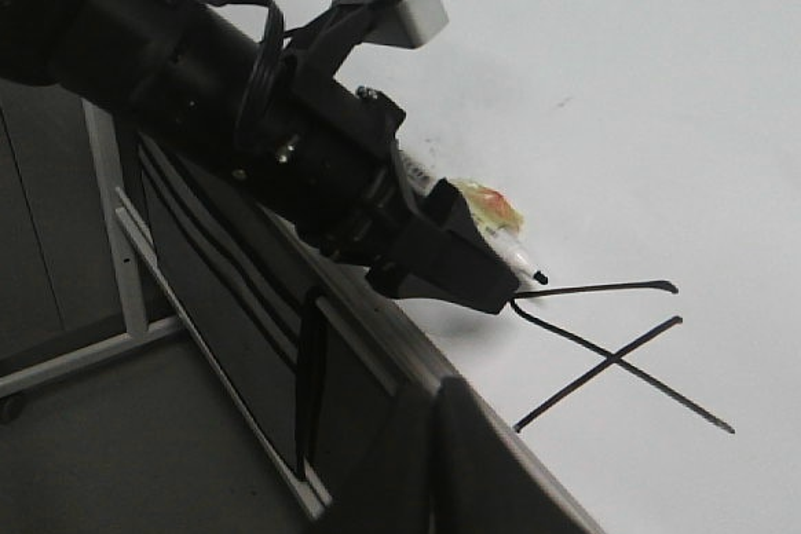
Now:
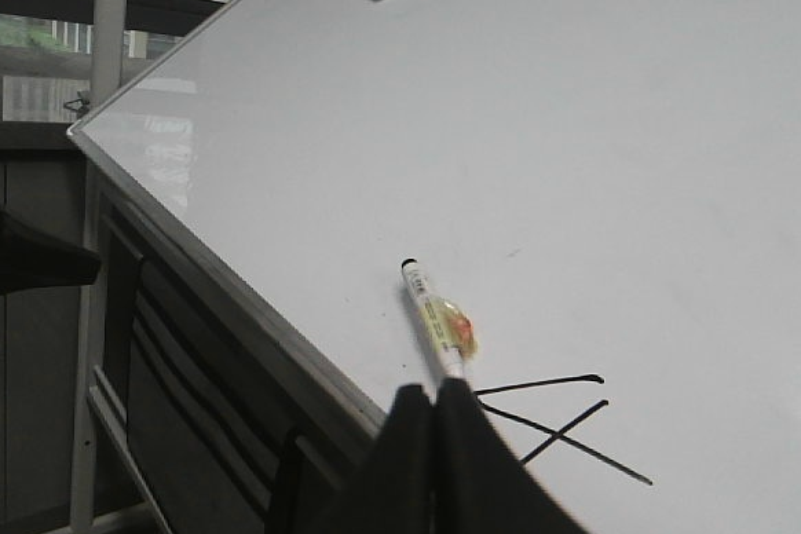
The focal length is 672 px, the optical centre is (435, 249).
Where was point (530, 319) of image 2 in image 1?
[583, 199]
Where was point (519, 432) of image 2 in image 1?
[564, 351]
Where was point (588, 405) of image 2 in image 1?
[655, 322]
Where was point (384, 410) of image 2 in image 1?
[404, 311]
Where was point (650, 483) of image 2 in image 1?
[731, 431]
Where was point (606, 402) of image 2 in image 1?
[679, 319]
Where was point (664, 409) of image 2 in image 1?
[758, 335]
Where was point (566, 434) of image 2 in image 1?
[625, 357]
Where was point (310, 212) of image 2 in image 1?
hidden
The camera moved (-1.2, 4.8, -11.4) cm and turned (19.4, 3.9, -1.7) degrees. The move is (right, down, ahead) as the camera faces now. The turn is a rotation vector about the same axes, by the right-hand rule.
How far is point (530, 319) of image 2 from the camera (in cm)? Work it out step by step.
In image 1: (583, 199)
Lens distortion: small
With the camera's turn undone = (583, 199) rotated by (-19.4, -3.9, 1.7) degrees = (537, 434)
Disparity in y = 434 - 319 = 115 px
Pixels from centre = 434 - 249 = 185 px
Depth = (focal length × move down - pixels from centre × move ahead) / disparity = (672 × 4.8 - 185 × (-11.4)) / 115 = (3225.6 - (-2109)) / 115 = 5334.6 / 115 = 46.4 cm
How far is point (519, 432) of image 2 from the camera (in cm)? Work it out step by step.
In image 1: (564, 351)
Lens distortion: small
With the camera's turn undone = (564, 351) rotated by (-19.4, -3.9, 1.7) degrees = (522, 608)
Disparity in y = 608 - 432 = 176 px
Pixels from centre = 608 - 249 = 359 px
Depth = (focal length × move down - pixels from centre × move ahead) / disparity = (672 × 4.8 - 359 × (-11.4)) / 176 = (3225.6 - (-4092.6)) / 176 = 7318.2 / 176 = 41.6 cm
